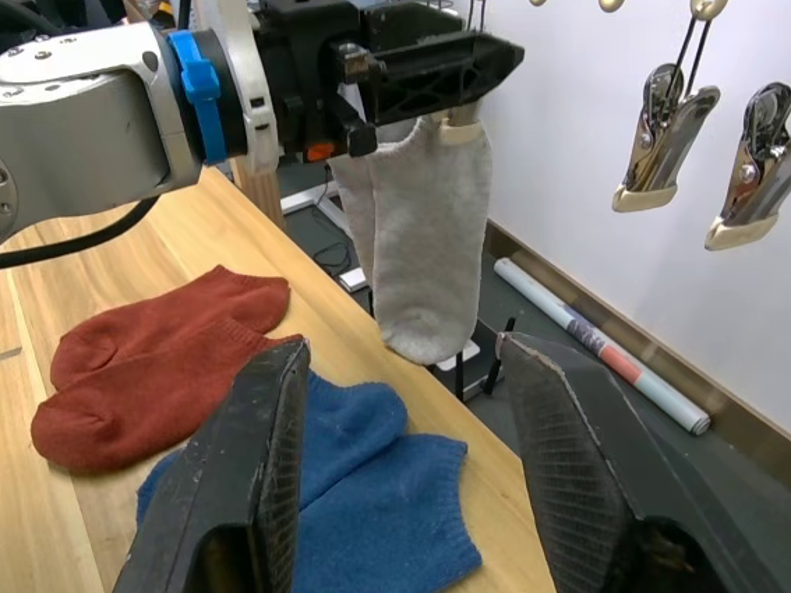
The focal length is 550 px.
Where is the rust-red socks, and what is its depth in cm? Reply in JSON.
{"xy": [151, 367], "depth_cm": 39.3}
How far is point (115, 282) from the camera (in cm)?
48.7
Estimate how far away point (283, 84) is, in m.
0.203
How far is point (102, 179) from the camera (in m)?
0.189
